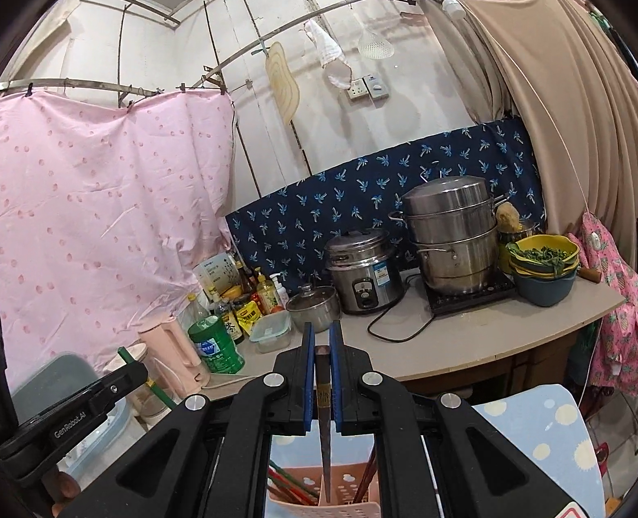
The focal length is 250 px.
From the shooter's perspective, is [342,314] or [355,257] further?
[342,314]

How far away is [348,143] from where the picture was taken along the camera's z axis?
3.438 ft

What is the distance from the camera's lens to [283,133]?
3.629 ft

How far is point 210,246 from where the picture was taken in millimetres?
1106

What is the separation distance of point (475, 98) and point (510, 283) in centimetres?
79.7

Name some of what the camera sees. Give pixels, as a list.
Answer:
- blue dotted tablecloth [541, 434]

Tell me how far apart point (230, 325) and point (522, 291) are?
3.350 feet

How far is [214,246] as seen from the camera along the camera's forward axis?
1130 millimetres

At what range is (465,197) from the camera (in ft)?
1.851

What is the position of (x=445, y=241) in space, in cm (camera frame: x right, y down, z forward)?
(33.9, -4.9, 61.9)

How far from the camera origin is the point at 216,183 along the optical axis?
1095 millimetres

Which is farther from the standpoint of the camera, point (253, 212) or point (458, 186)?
point (253, 212)

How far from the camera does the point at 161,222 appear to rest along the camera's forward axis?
85.3 centimetres

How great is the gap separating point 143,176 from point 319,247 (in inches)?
32.46

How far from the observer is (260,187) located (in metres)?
1.213

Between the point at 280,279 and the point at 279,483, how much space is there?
1052mm

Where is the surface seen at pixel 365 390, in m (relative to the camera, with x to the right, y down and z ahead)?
(0.014, 0.040, 0.069)

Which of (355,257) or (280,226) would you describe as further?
(280,226)
